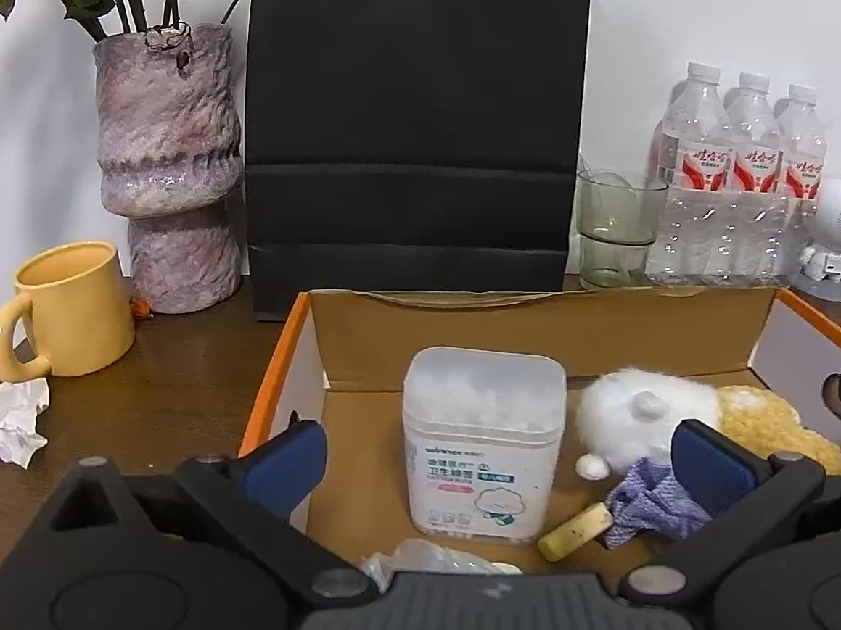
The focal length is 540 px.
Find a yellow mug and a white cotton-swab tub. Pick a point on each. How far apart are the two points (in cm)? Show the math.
Yellow mug: pixel (64, 310), depth ~ 29.4 cm
White cotton-swab tub: pixel (485, 444), depth ~ 20.9 cm
Difference in the image plane ~ 30.8 cm
Depth difference = 29.4 - 20.9 = 8.5 cm
Distance = sqrt(difference in the image plane**2 + depth difference**2) = sqrt(30.8**2 + 8.5**2) = 32.0 cm
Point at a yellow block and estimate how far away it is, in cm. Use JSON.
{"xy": [576, 531], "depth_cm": 21.8}
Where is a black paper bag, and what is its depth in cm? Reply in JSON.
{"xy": [416, 104], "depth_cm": 37.6}
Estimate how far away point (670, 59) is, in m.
0.491
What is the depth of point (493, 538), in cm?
23.1
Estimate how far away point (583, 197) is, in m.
0.493
